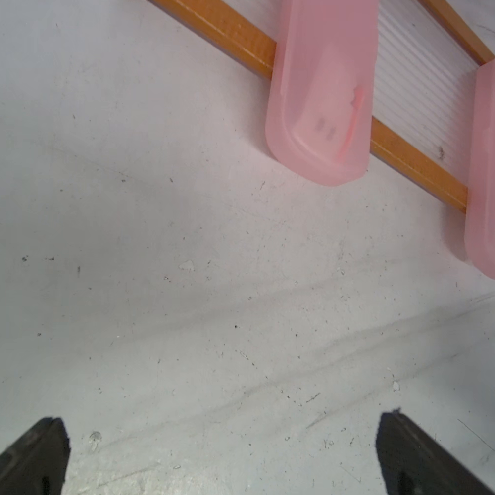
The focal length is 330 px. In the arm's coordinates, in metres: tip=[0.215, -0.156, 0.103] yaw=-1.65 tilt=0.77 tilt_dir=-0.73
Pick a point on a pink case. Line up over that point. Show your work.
Pink case: at (326, 51)
Spot straight below the gripper: (124, 364)
Error right in the picture ≈ 0.110 m
Error up in the picture ≈ 0.173 m
Picture right, in the arm's axes = (cos(yaw), sin(yaw)) = (cos(-1.65), sin(-1.65)) = (-0.079, -0.997)
Picture up, in the arm's axes = (-sin(yaw), cos(yaw)) = (0.997, -0.079)
Move = error right × picture right + error up × picture up = 0.110 × (-0.079, -0.997) + 0.173 × (0.997, -0.079) = (0.164, -0.123) m
Target = tip + move = (0.215, -0.156) + (0.164, -0.123) = (0.379, -0.279) m
Length of the move = √(0.164² + (-0.123)²) = 0.205 m
Already lined up (within 0.02 m)? 0.205 ≥ 0.02, so no
